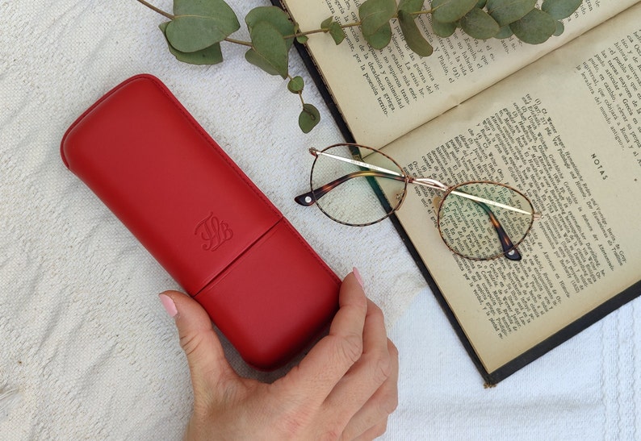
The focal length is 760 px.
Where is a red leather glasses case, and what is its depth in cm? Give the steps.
Location: (202, 220)
Endpoints: (95, 104), (308, 341)
Apparent size = √((308 - 95)² + (341 - 104)²) = 319 px
True size ≈ 16.0 cm
Distance from the camera = focal length × true size / apparent size = 760 × 16.0 / 319 = 38.1 cm
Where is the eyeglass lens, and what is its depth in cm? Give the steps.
Location: (483, 219)
Endpoints: (438, 223), (533, 215)
Apparent size = √((533 - 438)² + (223 - 215)²) = 95 px
True size ≈ 5.4 cm
Distance from the camera = focal length × true size / apparent size = 760 × 5.4 / 95 = 43.2 cm
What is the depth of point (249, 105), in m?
0.422
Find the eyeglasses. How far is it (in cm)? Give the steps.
Location: (454, 206)
Endpoints: (312, 172), (529, 228)
Apparent size = √((529 - 312)² + (228 - 172)²) = 224 px
True size ≈ 12.7 cm
Distance from the camera = focal length × true size / apparent size = 760 × 12.7 / 224 = 43.1 cm
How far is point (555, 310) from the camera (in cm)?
42.8
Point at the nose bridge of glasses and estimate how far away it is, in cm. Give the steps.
Location: (429, 183)
Endpoints: (408, 179), (449, 187)
Apparent size = √((449 - 408)² + (187 - 179)²) = 42 px
True size ≈ 2.3 cm
Distance from the camera = focal length × true size / apparent size = 760 × 2.3 / 42 = 41.6 cm
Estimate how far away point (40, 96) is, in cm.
40.5
